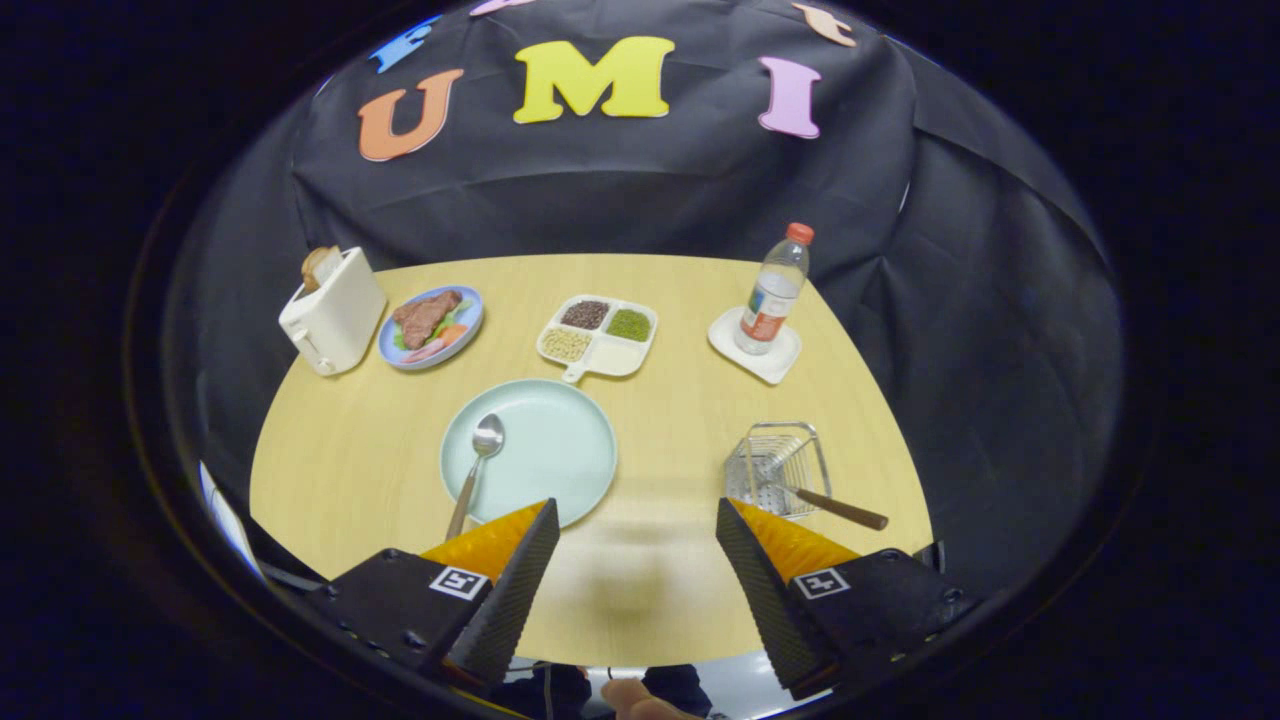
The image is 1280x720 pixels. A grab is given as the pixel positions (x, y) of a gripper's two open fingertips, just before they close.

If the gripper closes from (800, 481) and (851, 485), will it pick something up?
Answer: No

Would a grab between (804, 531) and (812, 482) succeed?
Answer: No

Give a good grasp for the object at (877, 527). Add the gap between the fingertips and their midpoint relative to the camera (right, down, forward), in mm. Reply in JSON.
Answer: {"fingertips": [[858, 471], [867, 556]], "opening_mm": 72, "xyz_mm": [141, 111, 154]}

